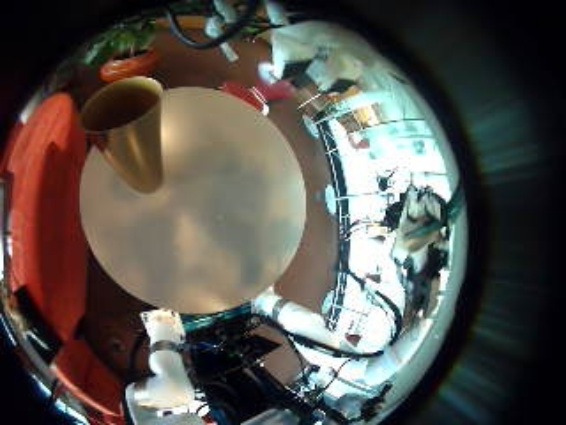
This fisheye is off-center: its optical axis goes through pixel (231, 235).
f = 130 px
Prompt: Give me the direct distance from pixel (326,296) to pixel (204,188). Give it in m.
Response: Roughly 3.219 m.

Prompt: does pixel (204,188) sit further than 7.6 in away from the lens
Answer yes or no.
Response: Yes.

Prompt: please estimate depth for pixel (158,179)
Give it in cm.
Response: Roughly 29.5 cm.

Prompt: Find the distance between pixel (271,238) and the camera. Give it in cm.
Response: Roughly 51.2 cm.

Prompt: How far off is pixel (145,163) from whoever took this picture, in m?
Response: Roughly 0.190 m.

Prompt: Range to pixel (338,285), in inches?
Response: Roughly 93.9 in.

